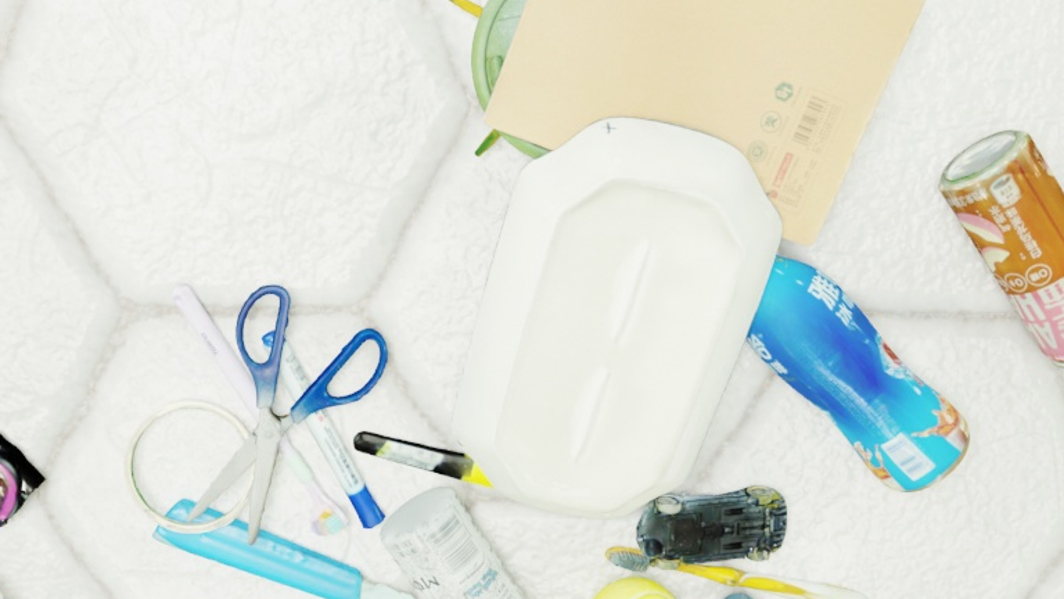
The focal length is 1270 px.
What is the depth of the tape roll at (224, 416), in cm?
81.9
